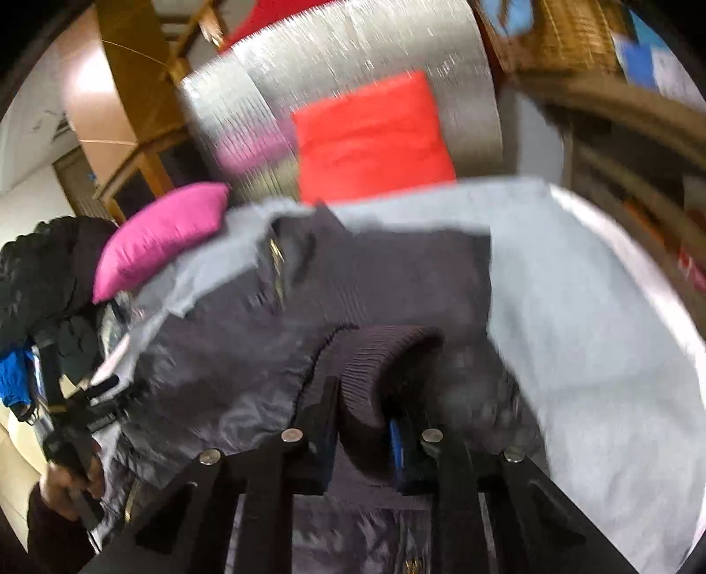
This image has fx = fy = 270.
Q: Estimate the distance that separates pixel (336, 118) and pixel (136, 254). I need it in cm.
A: approx. 60.7 centimeters
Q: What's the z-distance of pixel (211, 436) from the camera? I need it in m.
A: approx. 0.206 meters
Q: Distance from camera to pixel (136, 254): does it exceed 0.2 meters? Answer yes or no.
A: yes
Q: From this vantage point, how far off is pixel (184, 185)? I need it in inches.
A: approx. 30.1 inches
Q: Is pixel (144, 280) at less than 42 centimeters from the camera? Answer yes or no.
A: no
